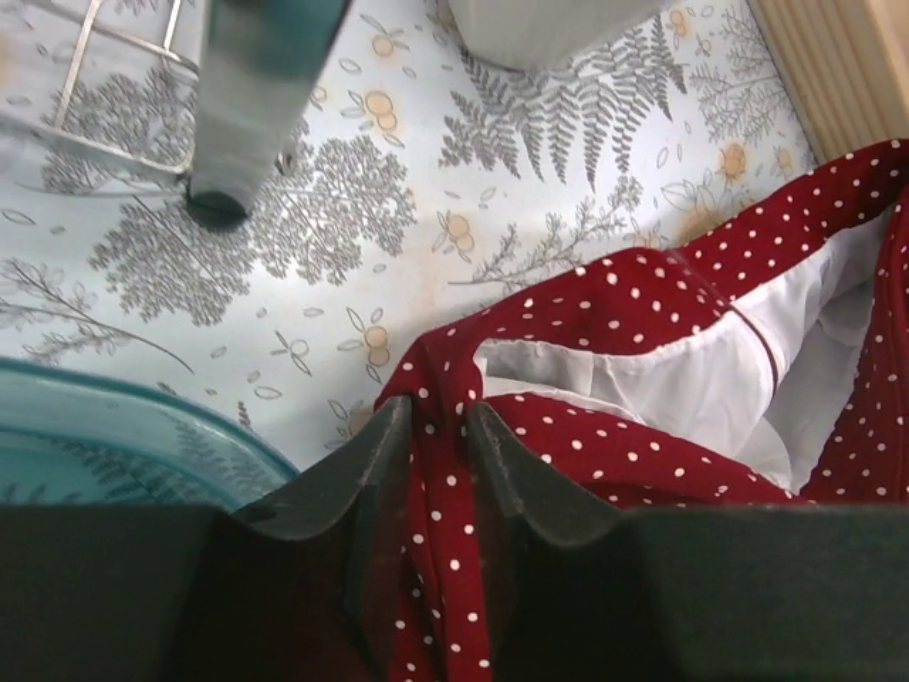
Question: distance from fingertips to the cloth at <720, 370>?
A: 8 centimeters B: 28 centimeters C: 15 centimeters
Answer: C

